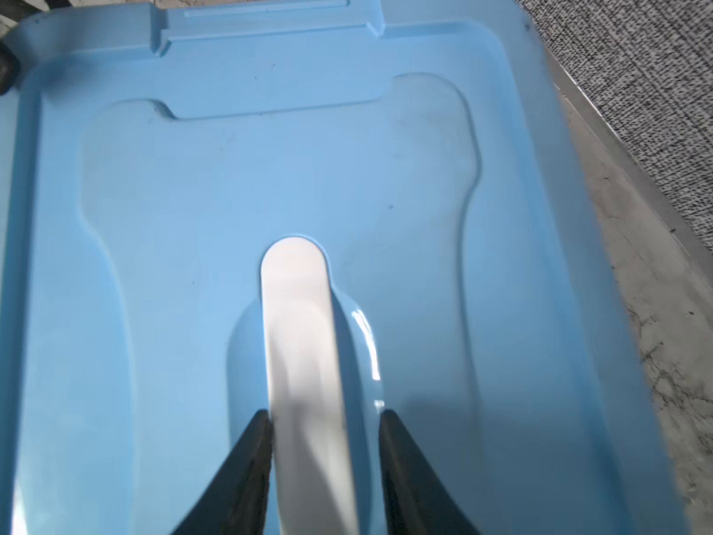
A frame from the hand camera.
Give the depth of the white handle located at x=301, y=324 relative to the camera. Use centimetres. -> 10.1 cm
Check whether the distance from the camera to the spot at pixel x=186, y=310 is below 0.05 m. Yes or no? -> no
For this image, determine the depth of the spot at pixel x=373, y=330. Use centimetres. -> 10.9 cm
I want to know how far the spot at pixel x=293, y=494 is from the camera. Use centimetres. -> 8.9 cm
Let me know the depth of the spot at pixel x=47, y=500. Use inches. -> 3.4 in
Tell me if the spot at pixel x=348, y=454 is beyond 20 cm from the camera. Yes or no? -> no
